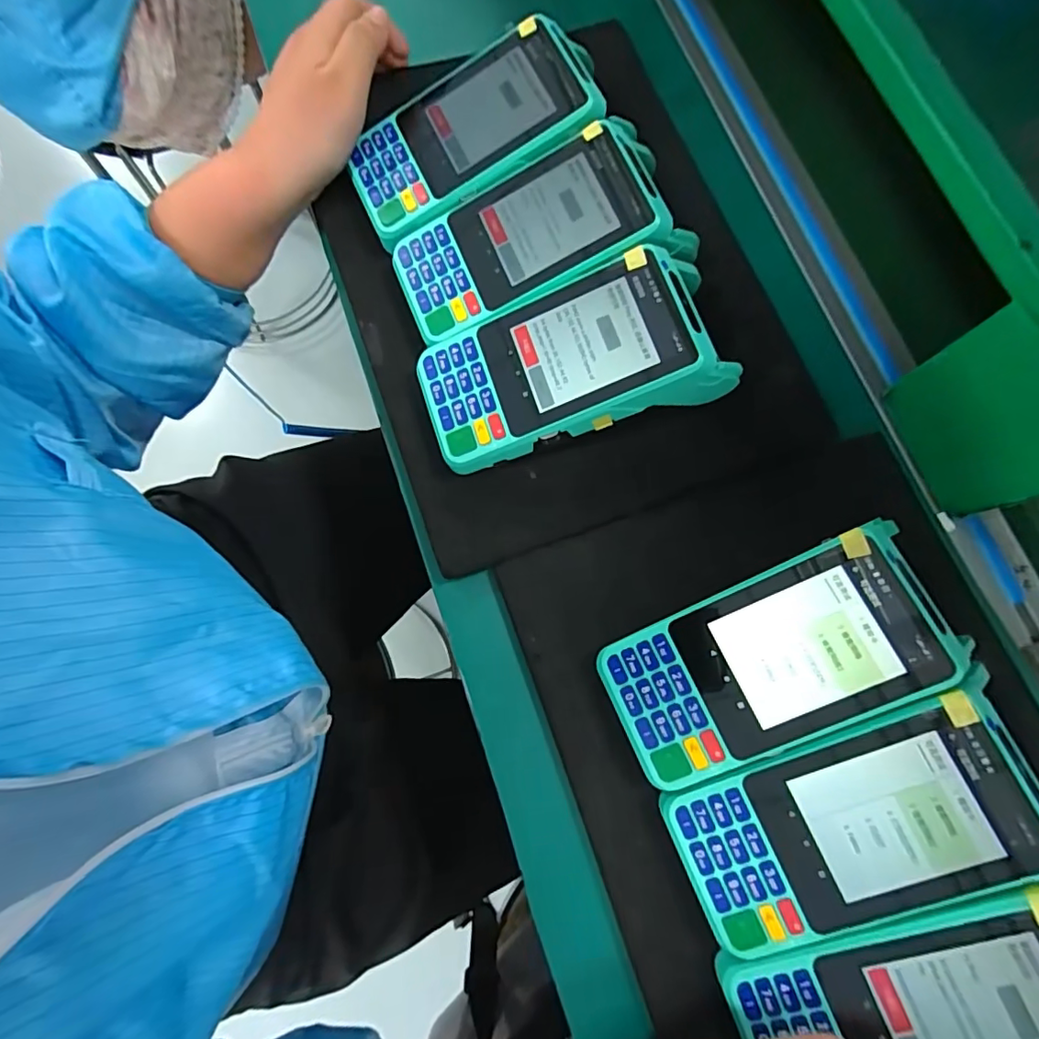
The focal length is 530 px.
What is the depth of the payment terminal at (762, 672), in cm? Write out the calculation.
Opposite edges: (626, 734), (929, 595)
True size ≈ 16.0 cm
Size in pixels = √((929 - 626)² + (734 - 595)²) = 333 px
Distance = focal length · true size / size in pixels = 530 · 16.0 / 333 = 25.5 cm
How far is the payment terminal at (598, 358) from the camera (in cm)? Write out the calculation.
Opposite edges: (436, 438), (697, 312)
True size ≈ 15.9 cm
Size in pixels = √((697 - 436)² + (438 - 312)²) = 290 px
Distance = focal length · true size / size in pixels = 530 · 15.9 / 290 = 29.1 cm
